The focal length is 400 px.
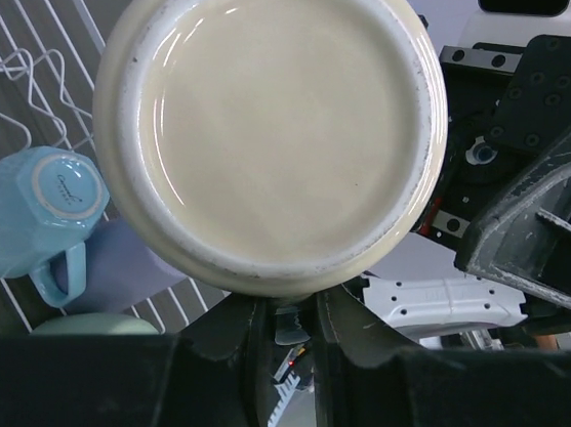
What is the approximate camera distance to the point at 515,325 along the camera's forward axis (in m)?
0.484

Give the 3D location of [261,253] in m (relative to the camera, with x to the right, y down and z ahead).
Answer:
(-0.006, 0.009, 0.095)

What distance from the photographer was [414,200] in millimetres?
98

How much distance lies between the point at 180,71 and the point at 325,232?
5.0 cm

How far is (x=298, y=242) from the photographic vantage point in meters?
0.096

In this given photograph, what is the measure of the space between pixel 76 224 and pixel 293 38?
0.234 m

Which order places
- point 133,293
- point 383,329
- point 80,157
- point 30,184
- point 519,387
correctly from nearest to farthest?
point 519,387, point 383,329, point 30,184, point 80,157, point 133,293

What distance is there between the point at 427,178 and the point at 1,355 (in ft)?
0.296

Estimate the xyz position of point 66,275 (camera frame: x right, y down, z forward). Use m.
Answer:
(-0.177, 0.051, 0.323)

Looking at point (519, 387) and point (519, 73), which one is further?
point (519, 73)

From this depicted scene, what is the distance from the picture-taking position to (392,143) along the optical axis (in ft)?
0.320

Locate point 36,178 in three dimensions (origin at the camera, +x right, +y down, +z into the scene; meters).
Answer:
(-0.160, -0.022, 0.257)

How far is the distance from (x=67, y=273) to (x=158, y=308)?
0.464 feet

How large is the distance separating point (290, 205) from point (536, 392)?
0.229 ft

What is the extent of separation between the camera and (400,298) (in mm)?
495

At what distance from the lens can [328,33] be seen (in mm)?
93

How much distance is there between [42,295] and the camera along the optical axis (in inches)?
12.88

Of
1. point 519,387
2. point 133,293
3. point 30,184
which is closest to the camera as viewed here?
point 519,387

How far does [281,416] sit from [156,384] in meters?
0.569

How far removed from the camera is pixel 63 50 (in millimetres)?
454

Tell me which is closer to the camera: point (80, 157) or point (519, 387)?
point (519, 387)

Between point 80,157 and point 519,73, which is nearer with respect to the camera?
point 519,73

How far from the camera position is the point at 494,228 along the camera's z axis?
12.6 cm
